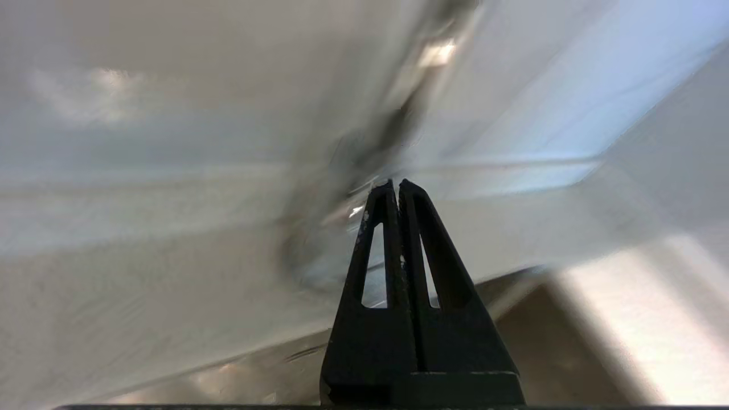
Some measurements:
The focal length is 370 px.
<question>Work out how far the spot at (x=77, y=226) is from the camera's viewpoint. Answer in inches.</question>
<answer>Somewhere near 8.5 in.</answer>
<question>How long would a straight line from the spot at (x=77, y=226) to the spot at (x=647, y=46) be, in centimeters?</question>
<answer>About 49.0 cm.</answer>
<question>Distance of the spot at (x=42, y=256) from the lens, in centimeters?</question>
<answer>21.3 cm from the camera.</answer>
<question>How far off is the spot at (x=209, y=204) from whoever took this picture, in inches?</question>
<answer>9.9 in or so.</answer>
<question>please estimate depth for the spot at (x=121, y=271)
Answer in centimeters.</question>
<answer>Depth: 22.6 cm.</answer>
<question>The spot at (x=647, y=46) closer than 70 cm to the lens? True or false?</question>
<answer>true</answer>
